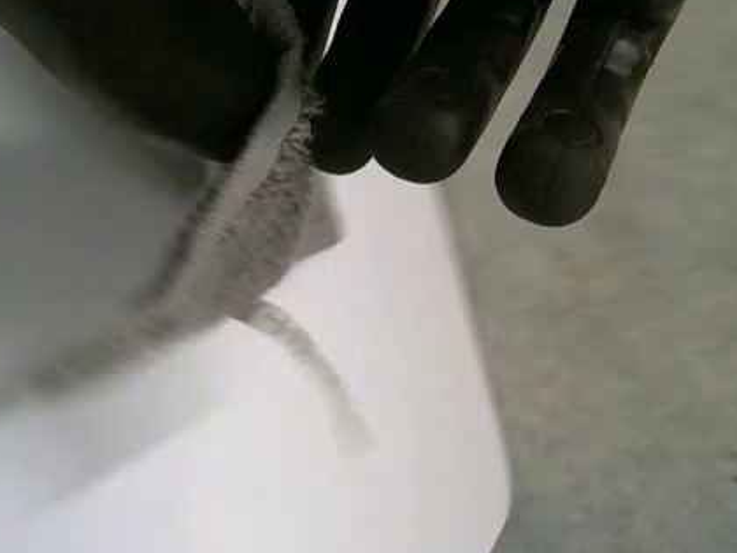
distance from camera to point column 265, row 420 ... 0.382 m
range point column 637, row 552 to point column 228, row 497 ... 0.514 m
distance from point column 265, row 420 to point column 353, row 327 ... 0.126 m
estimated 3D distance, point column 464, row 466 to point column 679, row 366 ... 0.220 m
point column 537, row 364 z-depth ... 0.711 m
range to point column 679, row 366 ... 0.655 m
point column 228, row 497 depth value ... 0.348 m
